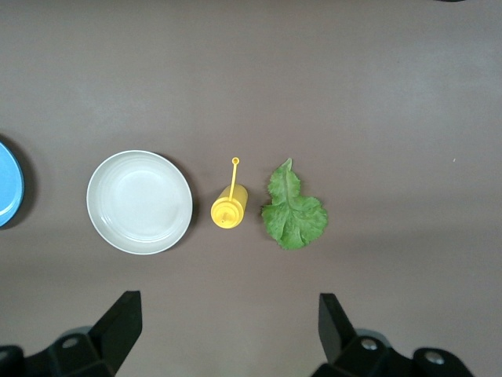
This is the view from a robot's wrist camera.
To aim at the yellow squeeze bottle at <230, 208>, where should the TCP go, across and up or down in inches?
0.7 inches to the left and 0.1 inches up
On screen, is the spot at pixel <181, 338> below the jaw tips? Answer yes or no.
yes
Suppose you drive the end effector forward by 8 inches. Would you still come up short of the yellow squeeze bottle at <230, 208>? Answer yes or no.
yes
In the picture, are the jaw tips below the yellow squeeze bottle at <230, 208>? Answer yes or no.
yes
